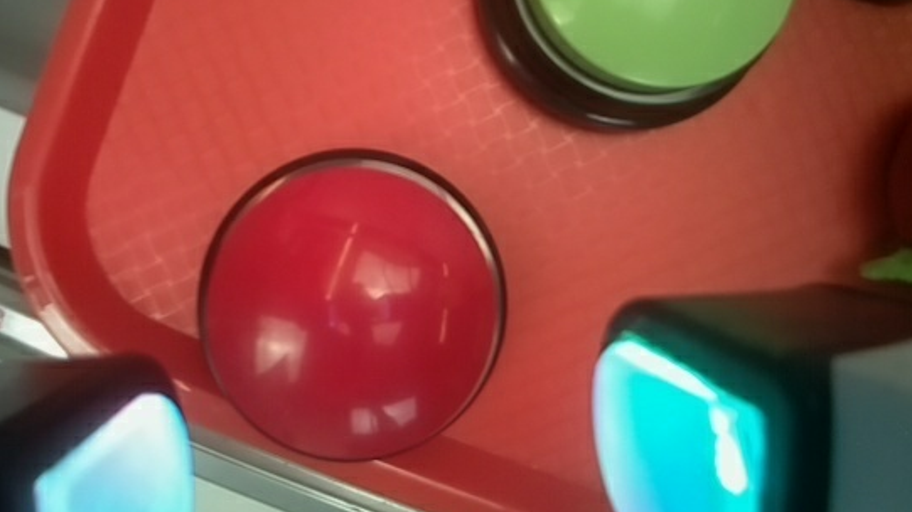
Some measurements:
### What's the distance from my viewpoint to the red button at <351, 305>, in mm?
about 129 millimetres

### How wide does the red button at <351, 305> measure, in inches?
about 2.9 inches

